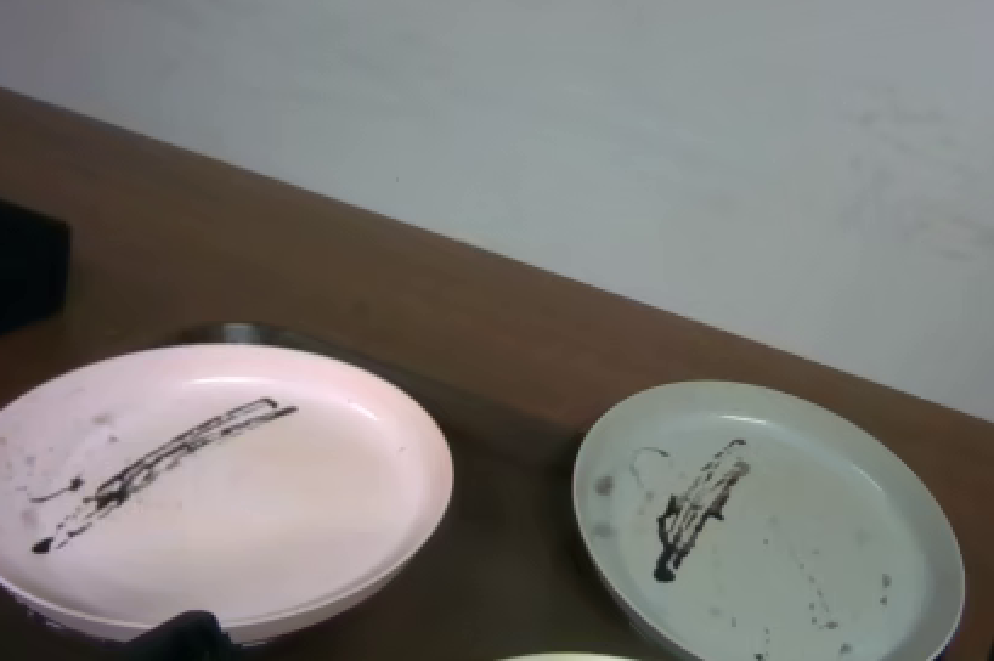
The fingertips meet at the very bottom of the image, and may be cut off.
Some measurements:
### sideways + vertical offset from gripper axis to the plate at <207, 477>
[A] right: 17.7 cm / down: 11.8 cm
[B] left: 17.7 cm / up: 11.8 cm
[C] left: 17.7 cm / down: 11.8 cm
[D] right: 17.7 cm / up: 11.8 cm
C

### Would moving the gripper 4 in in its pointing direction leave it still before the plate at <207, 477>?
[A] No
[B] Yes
B

